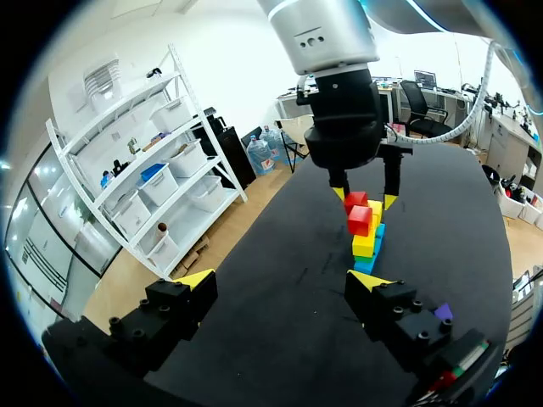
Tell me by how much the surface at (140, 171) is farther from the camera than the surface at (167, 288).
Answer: The surface at (140, 171) is 3.8 feet farther back.
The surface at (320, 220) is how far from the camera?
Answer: Estimated at 1.3 feet.
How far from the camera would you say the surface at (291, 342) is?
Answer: 0.7 feet or so.
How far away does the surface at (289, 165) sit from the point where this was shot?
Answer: Maybe 6.9 feet.
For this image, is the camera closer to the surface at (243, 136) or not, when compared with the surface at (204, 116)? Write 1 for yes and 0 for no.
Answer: 0
